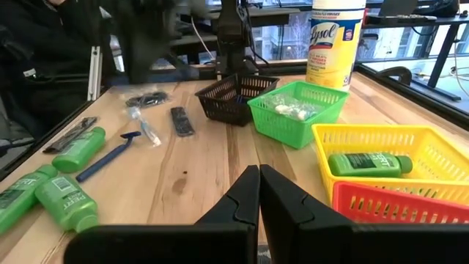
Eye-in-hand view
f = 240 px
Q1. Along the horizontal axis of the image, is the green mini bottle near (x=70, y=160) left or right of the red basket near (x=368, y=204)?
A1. left

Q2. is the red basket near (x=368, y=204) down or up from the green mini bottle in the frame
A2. down

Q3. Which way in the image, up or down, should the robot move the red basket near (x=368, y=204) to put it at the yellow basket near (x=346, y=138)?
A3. up

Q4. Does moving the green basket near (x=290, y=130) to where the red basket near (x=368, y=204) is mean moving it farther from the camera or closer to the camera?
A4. closer

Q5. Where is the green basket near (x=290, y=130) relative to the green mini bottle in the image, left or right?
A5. right

